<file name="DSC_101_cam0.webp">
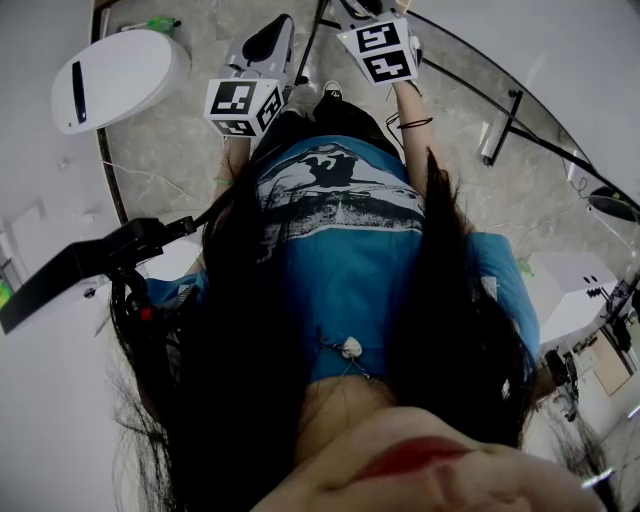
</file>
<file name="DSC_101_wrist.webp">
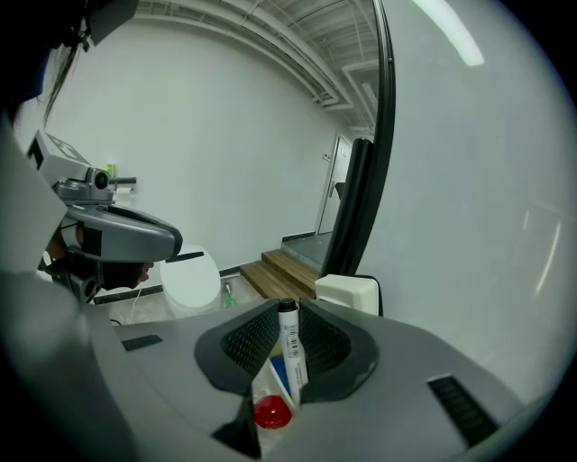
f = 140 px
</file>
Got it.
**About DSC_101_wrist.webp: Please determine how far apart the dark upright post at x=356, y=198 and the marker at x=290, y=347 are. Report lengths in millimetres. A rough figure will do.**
150

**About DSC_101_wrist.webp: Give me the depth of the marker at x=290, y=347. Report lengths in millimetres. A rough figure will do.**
95

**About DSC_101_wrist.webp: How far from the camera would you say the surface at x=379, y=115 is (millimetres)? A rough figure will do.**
99

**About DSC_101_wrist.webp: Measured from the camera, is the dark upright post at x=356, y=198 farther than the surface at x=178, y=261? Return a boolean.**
False

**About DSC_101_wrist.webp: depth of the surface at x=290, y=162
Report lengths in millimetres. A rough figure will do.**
1728

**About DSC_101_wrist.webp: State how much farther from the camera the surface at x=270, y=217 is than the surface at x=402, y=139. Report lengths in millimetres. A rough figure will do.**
1698

